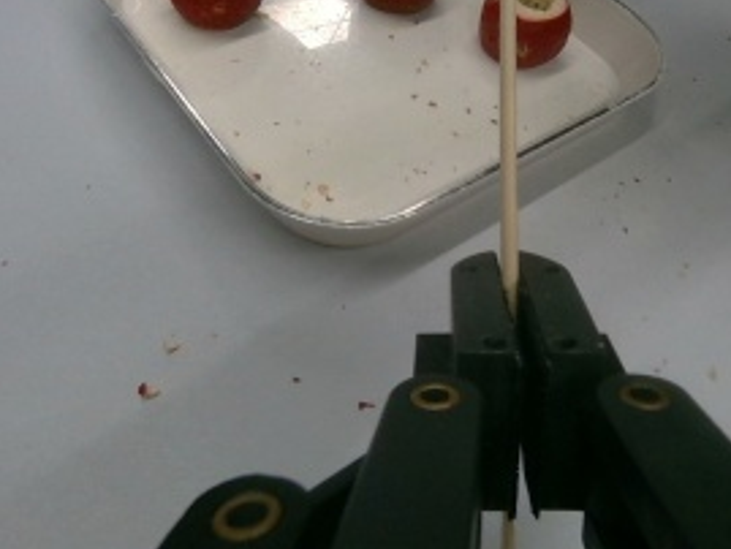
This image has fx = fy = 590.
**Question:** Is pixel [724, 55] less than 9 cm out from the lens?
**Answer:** No

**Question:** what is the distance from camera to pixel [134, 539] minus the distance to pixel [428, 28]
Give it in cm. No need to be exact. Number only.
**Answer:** -9

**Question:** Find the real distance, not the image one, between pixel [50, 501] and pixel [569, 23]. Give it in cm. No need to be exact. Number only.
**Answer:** 19

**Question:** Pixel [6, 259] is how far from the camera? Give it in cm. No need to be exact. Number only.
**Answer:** 15

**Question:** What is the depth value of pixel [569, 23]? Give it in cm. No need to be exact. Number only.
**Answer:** 19

